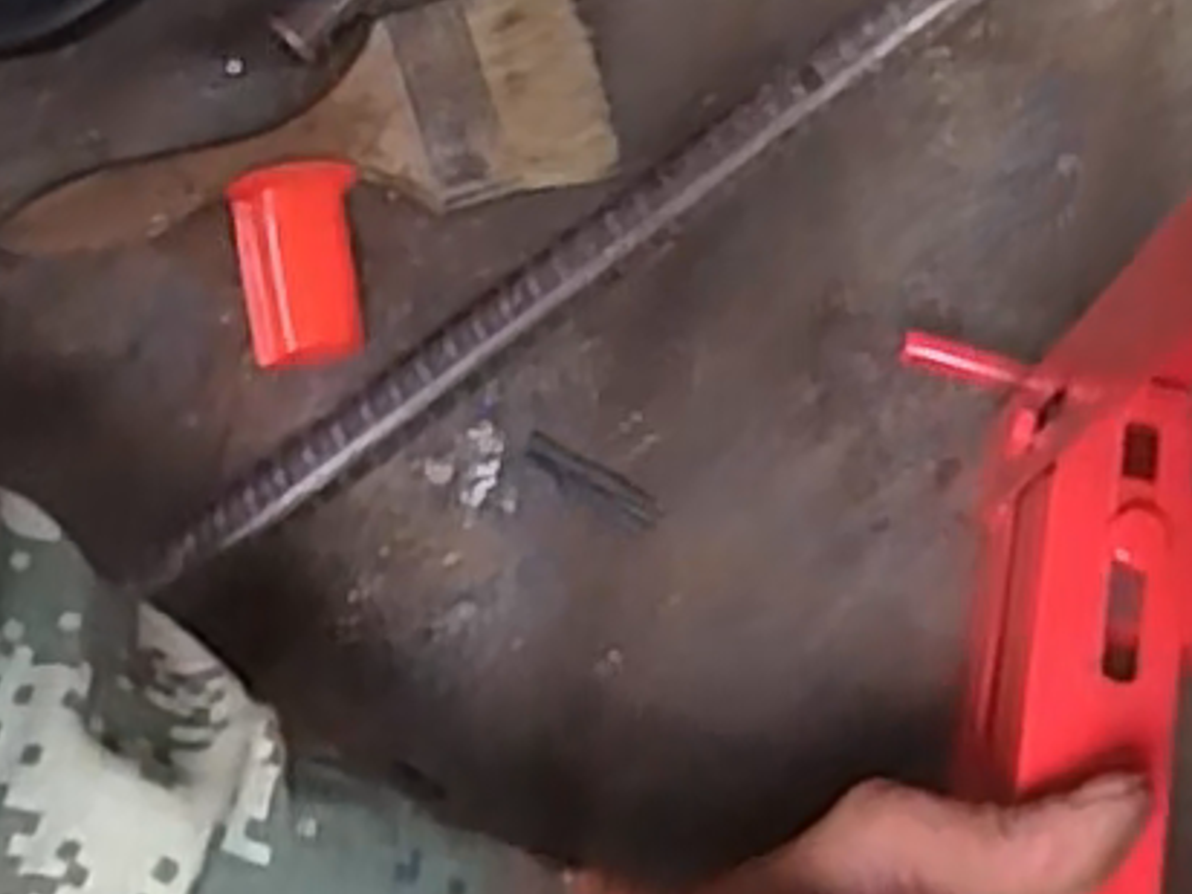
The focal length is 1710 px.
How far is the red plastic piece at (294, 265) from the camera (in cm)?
52.2
